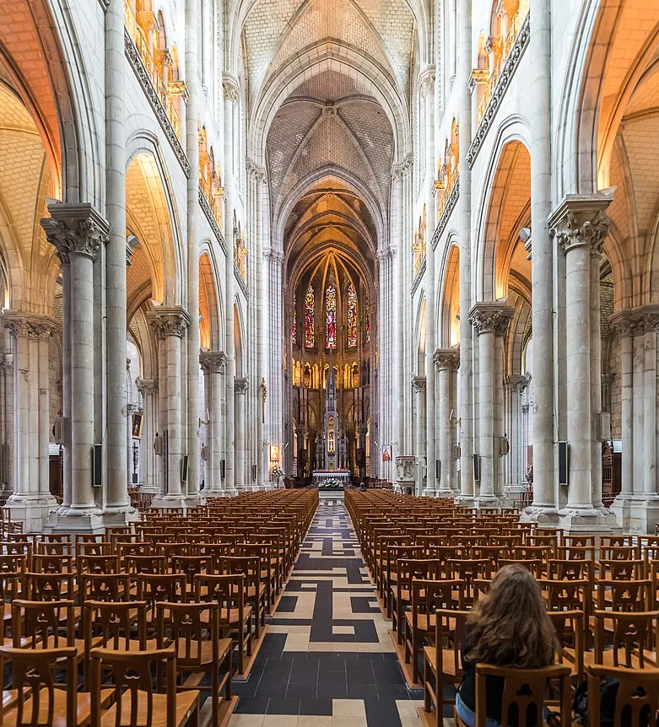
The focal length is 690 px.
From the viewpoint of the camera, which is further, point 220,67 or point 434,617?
point 220,67

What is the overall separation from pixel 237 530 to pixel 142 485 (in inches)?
1094

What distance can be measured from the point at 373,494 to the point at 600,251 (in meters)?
16.8

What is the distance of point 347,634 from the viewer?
7736 mm

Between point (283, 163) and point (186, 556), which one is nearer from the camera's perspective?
point (186, 556)

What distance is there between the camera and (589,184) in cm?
1235

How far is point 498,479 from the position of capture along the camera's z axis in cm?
1923

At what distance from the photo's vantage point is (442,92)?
27803 mm

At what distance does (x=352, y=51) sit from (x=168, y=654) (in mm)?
40498

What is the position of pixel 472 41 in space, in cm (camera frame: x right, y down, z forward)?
(450, -1011, 2165)

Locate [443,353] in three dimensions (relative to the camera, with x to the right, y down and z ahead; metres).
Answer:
(4.44, -0.38, 26.90)

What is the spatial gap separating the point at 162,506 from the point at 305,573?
358 inches

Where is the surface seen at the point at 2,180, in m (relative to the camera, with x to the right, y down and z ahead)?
(-9.65, -5.38, 20.33)

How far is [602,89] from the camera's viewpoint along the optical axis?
12236mm

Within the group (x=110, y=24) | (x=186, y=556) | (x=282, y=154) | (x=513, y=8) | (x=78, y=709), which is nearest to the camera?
(x=78, y=709)

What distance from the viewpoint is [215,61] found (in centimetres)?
2917

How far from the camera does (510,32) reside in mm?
17445

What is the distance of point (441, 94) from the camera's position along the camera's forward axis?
27944 millimetres

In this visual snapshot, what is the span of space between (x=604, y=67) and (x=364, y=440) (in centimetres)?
5664

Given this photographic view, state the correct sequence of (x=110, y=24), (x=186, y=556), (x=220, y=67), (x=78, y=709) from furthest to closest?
(x=220, y=67), (x=110, y=24), (x=186, y=556), (x=78, y=709)

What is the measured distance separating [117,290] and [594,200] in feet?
29.6

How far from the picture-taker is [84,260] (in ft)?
42.2

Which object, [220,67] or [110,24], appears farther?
[220,67]
